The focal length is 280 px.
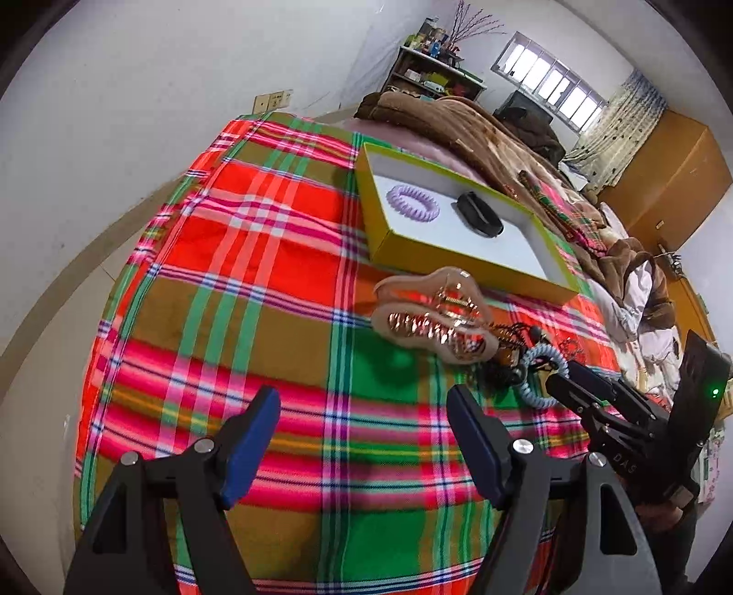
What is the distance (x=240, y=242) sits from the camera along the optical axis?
171mm

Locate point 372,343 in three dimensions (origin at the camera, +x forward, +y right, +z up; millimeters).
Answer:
(174, 6, -17)

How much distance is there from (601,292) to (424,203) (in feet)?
2.03

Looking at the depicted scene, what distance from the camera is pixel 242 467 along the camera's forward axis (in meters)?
0.07

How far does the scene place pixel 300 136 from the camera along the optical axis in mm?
279

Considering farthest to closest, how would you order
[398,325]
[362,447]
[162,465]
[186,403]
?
[398,325]
[362,447]
[186,403]
[162,465]

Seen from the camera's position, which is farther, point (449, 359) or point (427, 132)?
point (427, 132)

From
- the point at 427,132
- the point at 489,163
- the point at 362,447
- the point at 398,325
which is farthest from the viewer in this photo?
the point at 489,163

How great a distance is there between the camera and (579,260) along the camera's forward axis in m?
0.54

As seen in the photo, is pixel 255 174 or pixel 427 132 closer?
pixel 255 174

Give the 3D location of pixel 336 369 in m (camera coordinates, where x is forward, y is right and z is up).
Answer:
(0.156, -0.015, -0.030)

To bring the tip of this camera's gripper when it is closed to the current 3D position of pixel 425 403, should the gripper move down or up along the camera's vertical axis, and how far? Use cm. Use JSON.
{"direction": "down", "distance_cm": 2.0}

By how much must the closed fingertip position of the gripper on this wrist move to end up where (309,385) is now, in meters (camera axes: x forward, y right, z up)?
(0.015, -0.028, -0.003)

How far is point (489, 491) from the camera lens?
61mm

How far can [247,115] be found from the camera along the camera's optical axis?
281 millimetres

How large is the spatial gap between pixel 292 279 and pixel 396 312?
6.8 cm

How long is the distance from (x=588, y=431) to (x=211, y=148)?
409mm

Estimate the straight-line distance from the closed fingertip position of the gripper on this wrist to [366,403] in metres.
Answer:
0.03

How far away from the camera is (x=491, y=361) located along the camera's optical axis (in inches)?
7.32

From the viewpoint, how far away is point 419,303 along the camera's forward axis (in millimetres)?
158

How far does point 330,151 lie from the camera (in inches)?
11.17

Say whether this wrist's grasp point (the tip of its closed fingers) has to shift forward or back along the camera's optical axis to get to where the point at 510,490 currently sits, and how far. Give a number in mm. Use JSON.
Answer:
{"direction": "back", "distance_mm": 76}

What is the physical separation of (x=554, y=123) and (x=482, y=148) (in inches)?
88.89

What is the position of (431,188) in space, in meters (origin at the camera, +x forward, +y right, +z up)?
(0.311, 0.084, 0.154)

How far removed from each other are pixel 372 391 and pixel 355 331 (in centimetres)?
3.8

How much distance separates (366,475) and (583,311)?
395mm

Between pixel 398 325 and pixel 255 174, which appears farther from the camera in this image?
pixel 255 174
